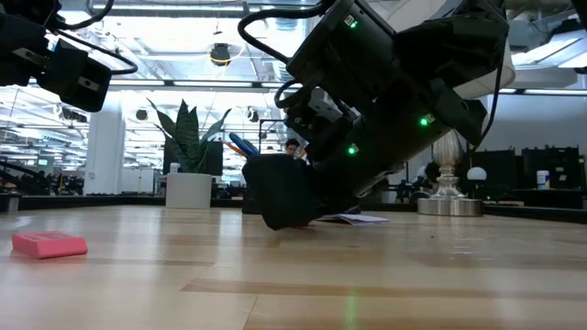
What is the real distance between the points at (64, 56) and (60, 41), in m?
0.038
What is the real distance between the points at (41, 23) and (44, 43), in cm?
2.1
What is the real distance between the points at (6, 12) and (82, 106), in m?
0.109
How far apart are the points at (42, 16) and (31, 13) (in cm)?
1.0
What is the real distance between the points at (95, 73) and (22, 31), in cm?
13.5
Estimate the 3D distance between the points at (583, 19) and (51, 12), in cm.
61.2
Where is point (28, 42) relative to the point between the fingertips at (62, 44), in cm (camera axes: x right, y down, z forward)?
-1.9, 0.4, -1.3
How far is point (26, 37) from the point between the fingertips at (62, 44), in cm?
2.5
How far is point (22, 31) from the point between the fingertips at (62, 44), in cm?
2.7
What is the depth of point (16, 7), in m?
0.312
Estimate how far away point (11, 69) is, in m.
0.314
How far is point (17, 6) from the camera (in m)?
0.312
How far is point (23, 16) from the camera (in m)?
0.318
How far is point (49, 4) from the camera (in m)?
0.332
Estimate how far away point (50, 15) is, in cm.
33.5
